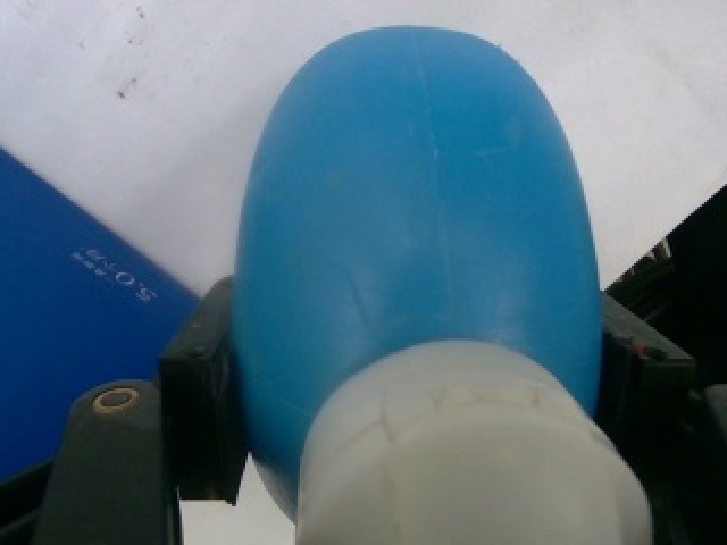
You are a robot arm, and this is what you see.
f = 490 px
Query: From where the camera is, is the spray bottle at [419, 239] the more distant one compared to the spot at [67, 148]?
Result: nope
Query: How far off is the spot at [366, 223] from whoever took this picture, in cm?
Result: 7.6 centimetres
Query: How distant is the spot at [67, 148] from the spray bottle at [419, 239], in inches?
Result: 7.1 inches
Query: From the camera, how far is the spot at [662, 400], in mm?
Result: 77 millimetres
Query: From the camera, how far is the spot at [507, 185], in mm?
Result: 81 millimetres
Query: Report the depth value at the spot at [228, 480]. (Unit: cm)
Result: 8.0 centimetres
